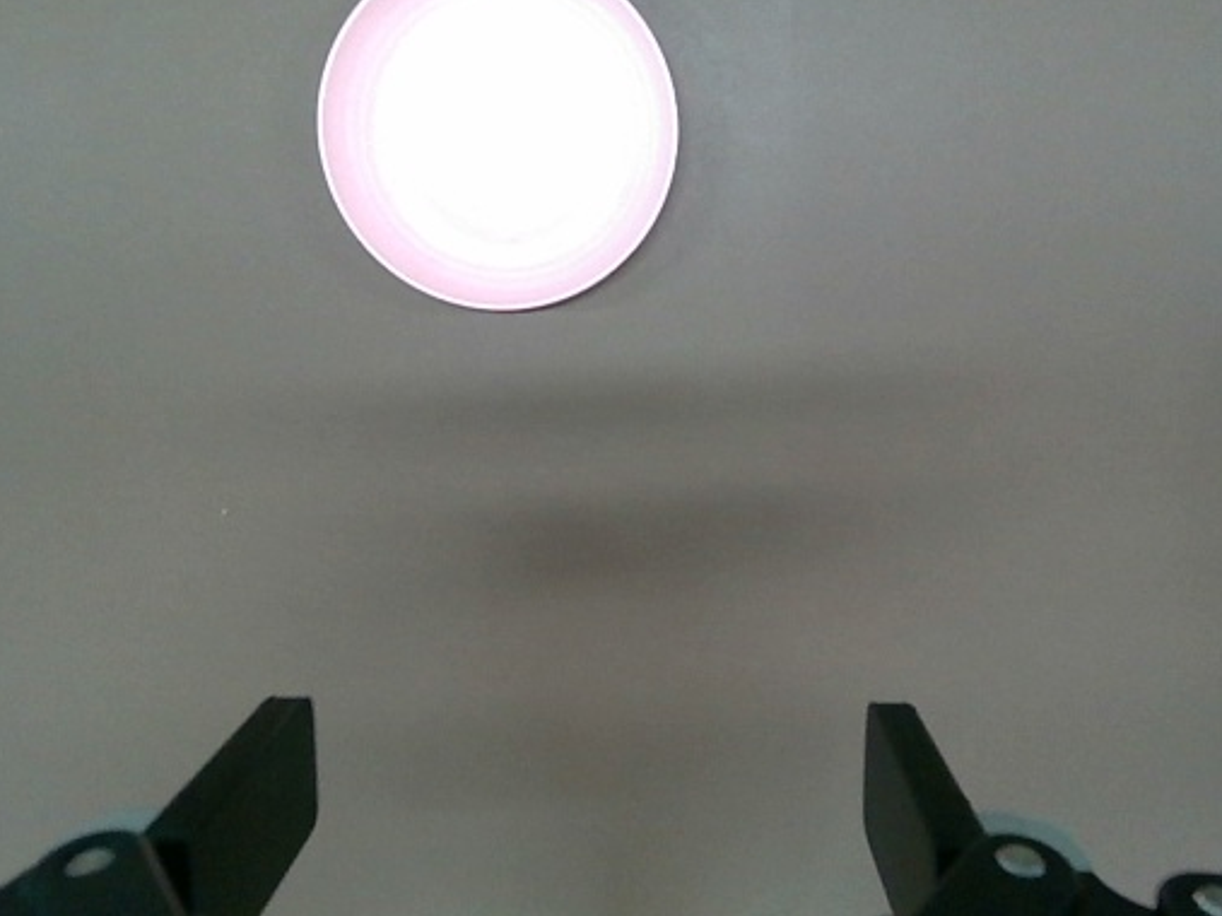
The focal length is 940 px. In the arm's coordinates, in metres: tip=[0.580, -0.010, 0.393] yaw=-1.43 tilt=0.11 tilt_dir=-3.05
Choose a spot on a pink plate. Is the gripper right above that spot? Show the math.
Pink plate: pixel (497, 114)
Going straight down, the gripper lands at: (639, 343)
Offset right in the image: about -0.077 m
Offset up in the image: about 0.132 m
Image right, in the arm's axes = (cos(yaw), sin(yaw)) = (cos(-1.43), sin(-1.43)) = (0.140, -0.990)
Image up, in the arm's axes = (-sin(yaw), cos(yaw)) = (0.990, 0.140)
Move = offset right * image right + offset up * image up = -0.077 * (0.140, -0.990) + 0.132 * (0.990, 0.140) = (0.120, 0.095) m
Target = tip + move = (0.580, -0.010) + (0.120, 0.095) = (0.700, 0.085) m
Distance to move = sqrt(0.120^2 + 0.095^2) = 0.153 m
Lined up (within 0.02 m)? 0.153 >= 0.02, so no
